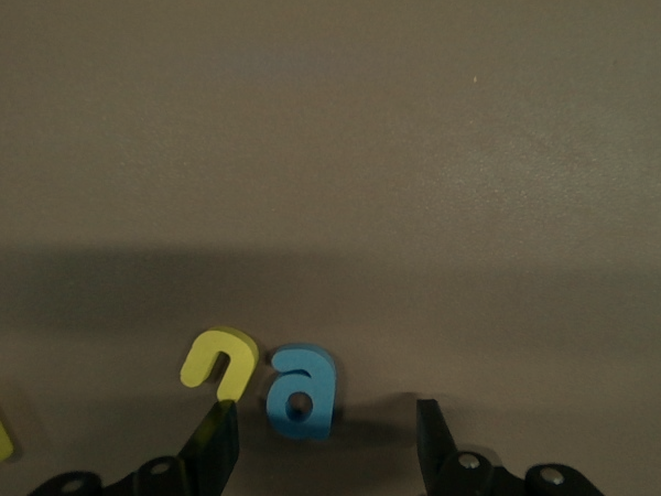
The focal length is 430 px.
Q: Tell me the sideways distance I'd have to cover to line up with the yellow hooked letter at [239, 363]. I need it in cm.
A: Approximately 3.0 centimetres left.
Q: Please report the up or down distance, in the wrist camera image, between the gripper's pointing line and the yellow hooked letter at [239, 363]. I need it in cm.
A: Jog 2.5 centimetres up.
